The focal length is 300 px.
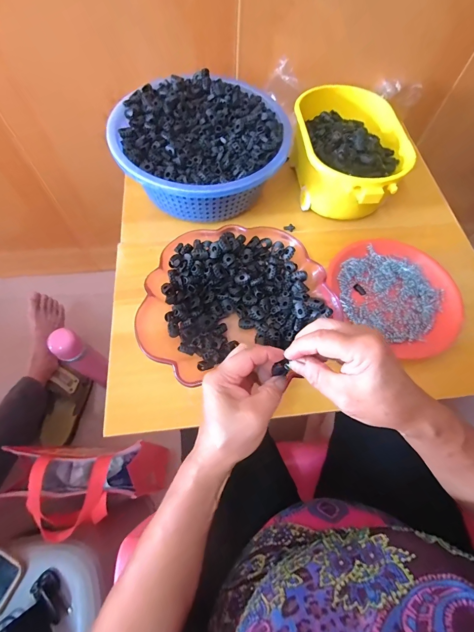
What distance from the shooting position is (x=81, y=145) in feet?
2.102

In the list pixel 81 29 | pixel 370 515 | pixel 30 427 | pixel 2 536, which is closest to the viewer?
pixel 370 515

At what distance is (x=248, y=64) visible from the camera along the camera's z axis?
537 millimetres

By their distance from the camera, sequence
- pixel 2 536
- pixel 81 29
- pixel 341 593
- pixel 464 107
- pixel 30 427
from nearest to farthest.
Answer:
pixel 341 593 → pixel 81 29 → pixel 2 536 → pixel 30 427 → pixel 464 107

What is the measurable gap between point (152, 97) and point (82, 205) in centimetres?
38.5

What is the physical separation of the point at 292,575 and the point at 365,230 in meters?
0.483

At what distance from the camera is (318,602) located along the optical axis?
208 mm

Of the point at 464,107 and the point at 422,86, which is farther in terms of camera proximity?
the point at 464,107

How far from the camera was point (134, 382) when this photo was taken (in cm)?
41.1

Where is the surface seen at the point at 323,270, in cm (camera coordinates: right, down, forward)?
(11.8, -6.2, 40.9)

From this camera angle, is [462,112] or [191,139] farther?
[462,112]

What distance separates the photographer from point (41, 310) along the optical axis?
2.628ft

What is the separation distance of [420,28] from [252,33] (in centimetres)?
31.7

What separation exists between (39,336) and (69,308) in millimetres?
124

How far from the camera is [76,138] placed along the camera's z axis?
0.629m

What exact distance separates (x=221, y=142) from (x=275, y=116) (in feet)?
0.344

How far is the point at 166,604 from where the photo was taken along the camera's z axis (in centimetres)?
23.8

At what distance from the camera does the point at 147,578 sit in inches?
9.28

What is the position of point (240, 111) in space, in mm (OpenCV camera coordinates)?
(6, -329, 480)

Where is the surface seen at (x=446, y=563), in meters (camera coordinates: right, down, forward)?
(0.152, 0.179, 0.216)

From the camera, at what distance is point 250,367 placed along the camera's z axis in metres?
0.270

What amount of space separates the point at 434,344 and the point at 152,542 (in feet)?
1.341

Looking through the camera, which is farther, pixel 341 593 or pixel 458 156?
pixel 458 156
